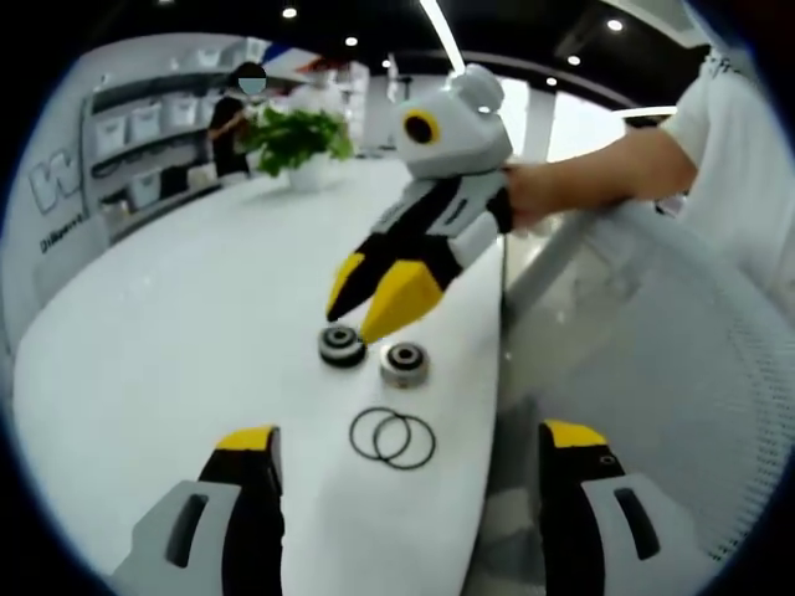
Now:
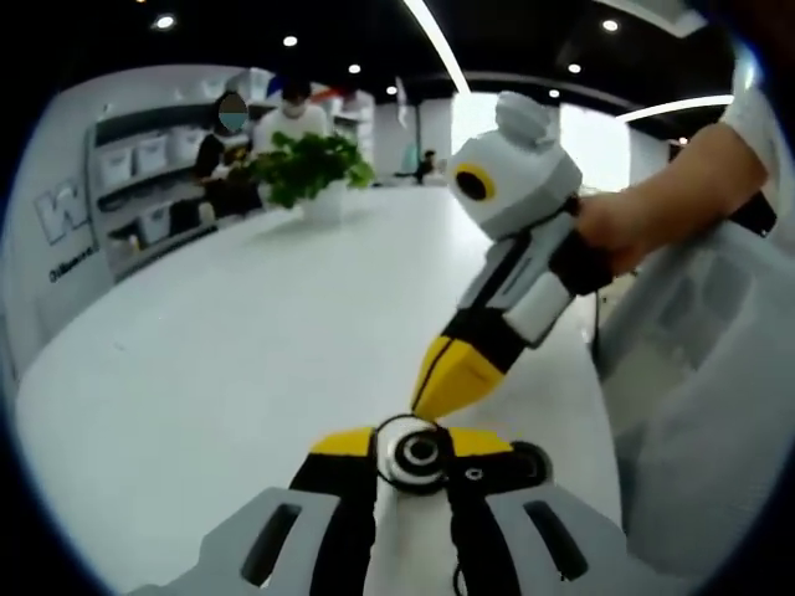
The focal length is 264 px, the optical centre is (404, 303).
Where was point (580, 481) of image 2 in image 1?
[462, 383]
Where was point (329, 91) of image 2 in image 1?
[323, 61]
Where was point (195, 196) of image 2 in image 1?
[186, 162]
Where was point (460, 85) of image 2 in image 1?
[456, 63]
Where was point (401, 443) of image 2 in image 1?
[330, 333]
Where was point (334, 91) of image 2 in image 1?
[328, 62]
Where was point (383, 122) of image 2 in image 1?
[374, 95]
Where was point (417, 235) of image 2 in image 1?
[384, 204]
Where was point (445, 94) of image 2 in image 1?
[440, 72]
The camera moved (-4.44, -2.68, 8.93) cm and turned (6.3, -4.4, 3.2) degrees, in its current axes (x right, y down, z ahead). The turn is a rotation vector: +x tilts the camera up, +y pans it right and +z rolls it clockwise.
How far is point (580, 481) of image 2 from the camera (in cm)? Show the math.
In image 1: (462, 383)
Lens distortion: too large to triangulate
Depth ≈ 11.2 cm
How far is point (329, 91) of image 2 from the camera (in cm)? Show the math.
In image 1: (323, 61)
Lens distortion: too large to triangulate
Depth ≈ 272.1 cm
